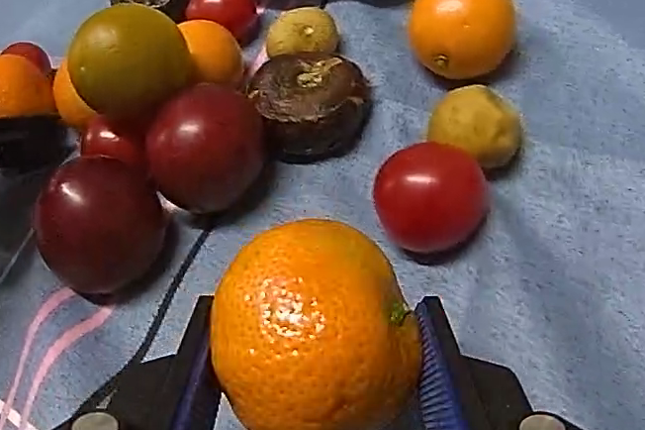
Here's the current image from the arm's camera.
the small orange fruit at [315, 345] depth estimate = 4 inches
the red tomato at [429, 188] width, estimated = 1 inch
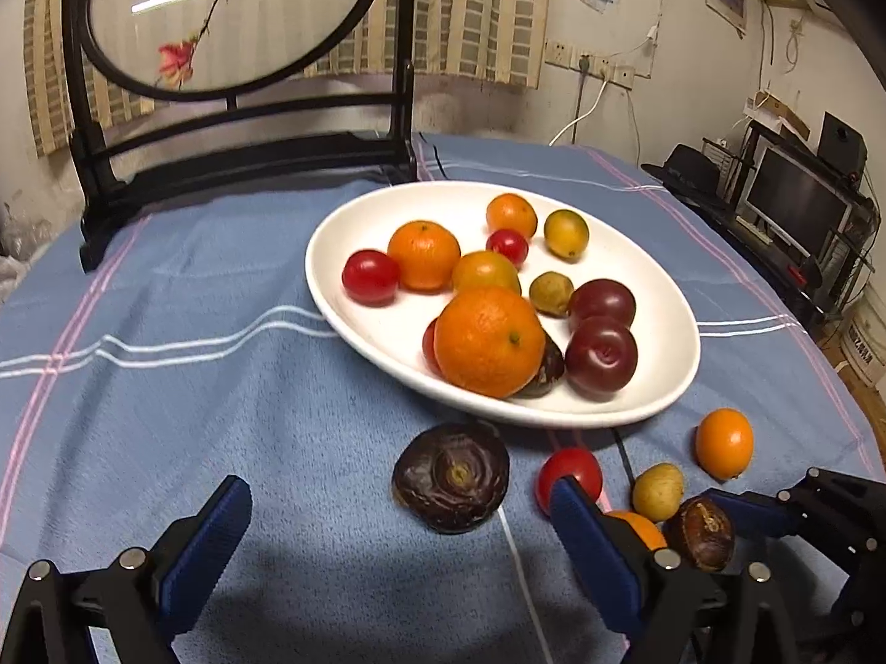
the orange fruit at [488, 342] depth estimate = 5 inches
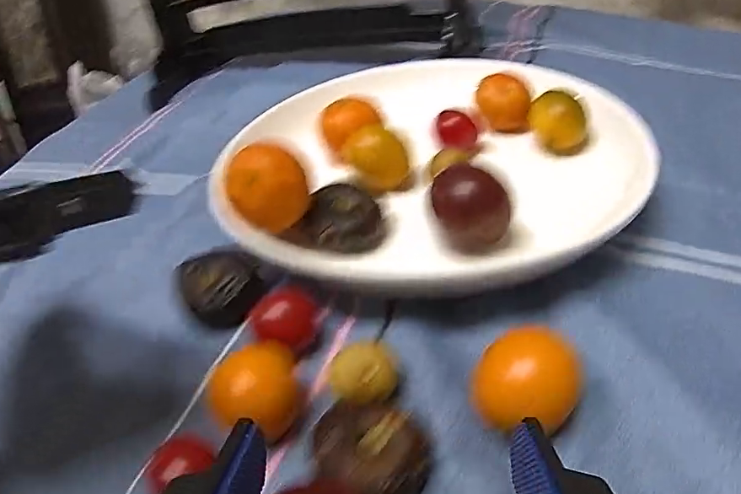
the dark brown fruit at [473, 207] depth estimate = 9 inches
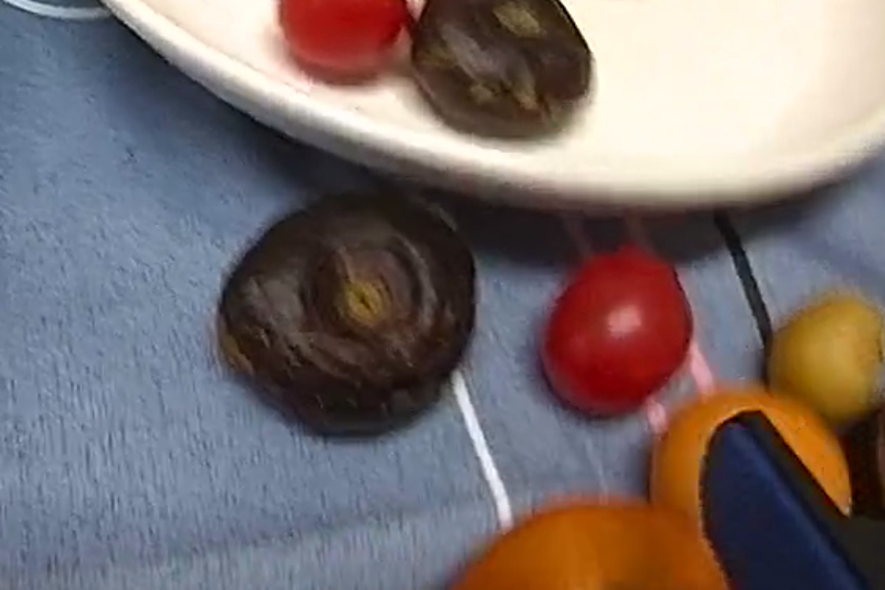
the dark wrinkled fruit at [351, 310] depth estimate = 6 inches
